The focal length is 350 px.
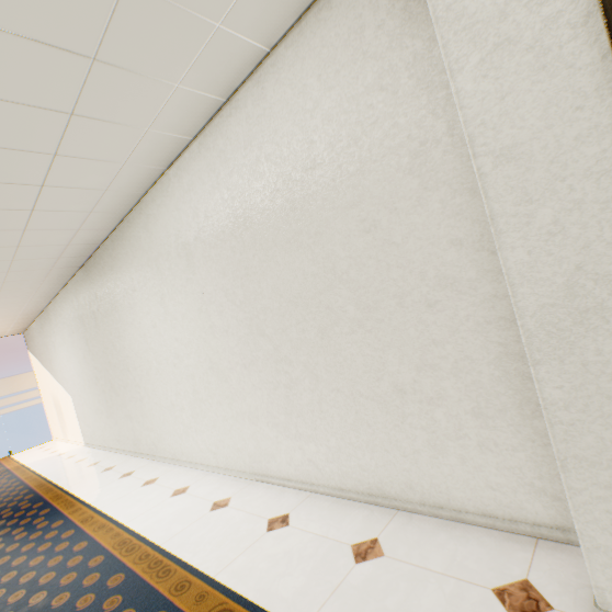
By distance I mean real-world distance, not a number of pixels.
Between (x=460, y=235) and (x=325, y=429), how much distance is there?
1584 mm

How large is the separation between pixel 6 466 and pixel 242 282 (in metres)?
8.16

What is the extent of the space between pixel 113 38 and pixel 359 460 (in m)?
2.84

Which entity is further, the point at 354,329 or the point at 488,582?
the point at 354,329

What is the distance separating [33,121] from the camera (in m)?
2.25

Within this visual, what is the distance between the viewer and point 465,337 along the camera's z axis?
5.81 ft

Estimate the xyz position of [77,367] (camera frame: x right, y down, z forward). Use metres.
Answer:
(-4.32, 1.18, 6.49)

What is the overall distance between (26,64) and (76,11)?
0.44 meters

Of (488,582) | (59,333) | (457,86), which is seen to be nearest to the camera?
(457,86)

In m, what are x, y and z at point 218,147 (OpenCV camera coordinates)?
(-0.68, -1.23, 2.77)

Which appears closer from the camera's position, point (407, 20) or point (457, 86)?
point (457, 86)

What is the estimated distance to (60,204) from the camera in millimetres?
3343

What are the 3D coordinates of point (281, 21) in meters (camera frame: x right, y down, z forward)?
(-0.14, -1.63, 2.08)

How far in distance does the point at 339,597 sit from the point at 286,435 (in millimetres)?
1268

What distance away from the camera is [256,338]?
2856 mm

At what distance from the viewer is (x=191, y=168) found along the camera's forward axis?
3.05m

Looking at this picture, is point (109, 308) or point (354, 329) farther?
point (109, 308)

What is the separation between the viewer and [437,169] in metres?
1.74

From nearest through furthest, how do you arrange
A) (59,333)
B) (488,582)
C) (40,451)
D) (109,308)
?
(488,582) → (109,308) → (59,333) → (40,451)

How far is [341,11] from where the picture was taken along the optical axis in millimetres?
1936

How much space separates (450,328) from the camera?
5.95 ft

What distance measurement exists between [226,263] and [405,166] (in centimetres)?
166

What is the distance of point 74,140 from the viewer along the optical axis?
8.33 ft
